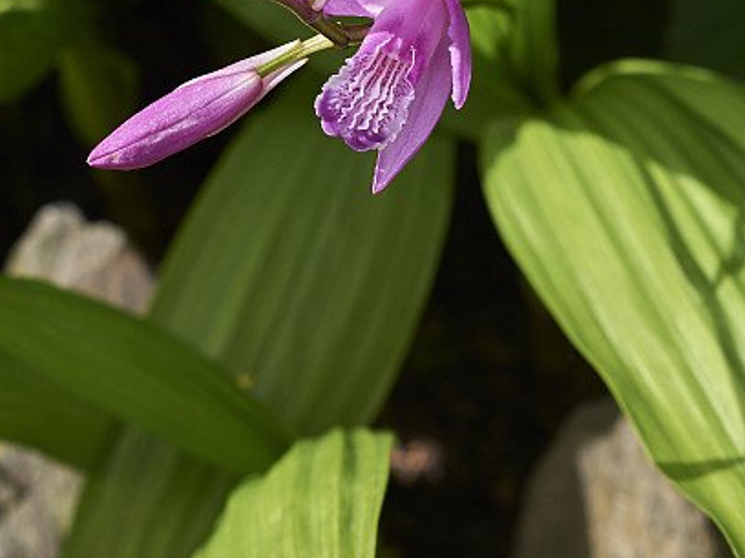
How far should the jaws open to grab the slender purple bud @ (196, 110)? Give it in cm. Reply in plain English.
Something like 0.7 cm.

From the camera's point of view, which is nearer: the slender purple bud @ (196, 110) or the gray rock @ (603, 529)? Reply in plain English.
The slender purple bud, I think.

What length does the slender purple bud @ (196, 110) have? Give it in cm. Reply in plain English.
I make the slender purple bud @ (196, 110) about 2.9 cm.

